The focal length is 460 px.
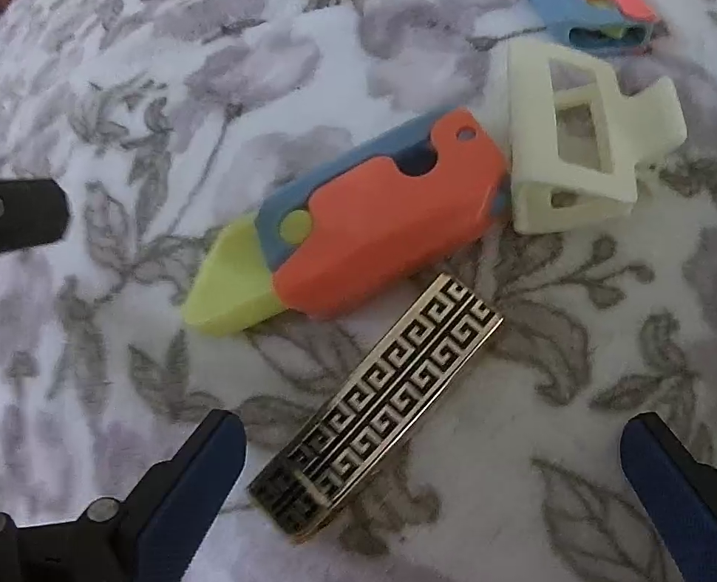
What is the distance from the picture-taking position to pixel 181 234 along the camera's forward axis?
15.8cm

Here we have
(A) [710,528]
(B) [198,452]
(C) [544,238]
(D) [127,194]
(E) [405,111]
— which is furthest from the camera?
(D) [127,194]

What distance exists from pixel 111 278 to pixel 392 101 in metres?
0.127

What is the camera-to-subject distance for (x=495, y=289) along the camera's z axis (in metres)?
0.121

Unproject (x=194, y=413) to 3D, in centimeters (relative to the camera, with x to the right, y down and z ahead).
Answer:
(-5.4, 3.9, 13.6)

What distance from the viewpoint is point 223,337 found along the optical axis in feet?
0.462

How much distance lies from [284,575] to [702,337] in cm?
13.8

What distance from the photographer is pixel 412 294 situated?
0.418 ft

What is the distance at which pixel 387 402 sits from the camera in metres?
0.106

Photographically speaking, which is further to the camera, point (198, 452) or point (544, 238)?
point (544, 238)

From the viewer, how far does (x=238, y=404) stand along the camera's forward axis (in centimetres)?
13.3

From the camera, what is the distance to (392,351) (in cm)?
11.0

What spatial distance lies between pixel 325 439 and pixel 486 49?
142mm

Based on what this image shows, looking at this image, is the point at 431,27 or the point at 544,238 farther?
the point at 431,27

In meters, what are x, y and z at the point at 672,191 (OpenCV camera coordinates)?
(0.095, -0.031, 0.113)

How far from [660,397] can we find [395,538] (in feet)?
0.266

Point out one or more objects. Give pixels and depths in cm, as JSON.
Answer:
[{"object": "flowered blanket", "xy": [141, 115], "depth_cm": 18.8}, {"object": "cream hair clip", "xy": [577, 145], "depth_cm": 10.5}, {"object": "large orange toy knife", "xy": [378, 218], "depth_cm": 11.4}, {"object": "patterned gold bar", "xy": [378, 411], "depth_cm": 10.6}]

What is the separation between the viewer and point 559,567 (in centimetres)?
9.5
